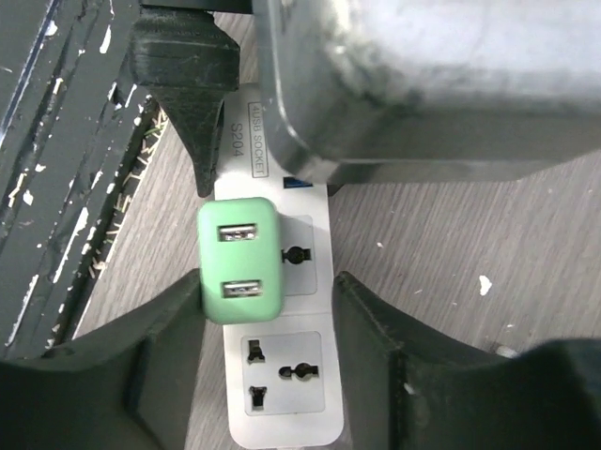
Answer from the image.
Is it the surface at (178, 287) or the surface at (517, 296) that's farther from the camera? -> The surface at (517, 296) is deeper.
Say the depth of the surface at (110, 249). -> Around 20.2 centimeters.
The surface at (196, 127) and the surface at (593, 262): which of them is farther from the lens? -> Looks like the surface at (593, 262).
